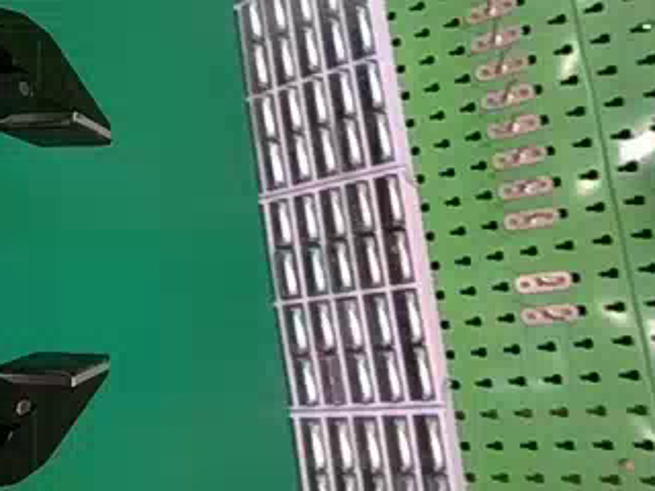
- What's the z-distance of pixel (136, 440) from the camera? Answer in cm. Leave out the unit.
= 39.5
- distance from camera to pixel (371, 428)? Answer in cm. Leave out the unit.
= 63.0
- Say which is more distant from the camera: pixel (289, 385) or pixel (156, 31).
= pixel (289, 385)
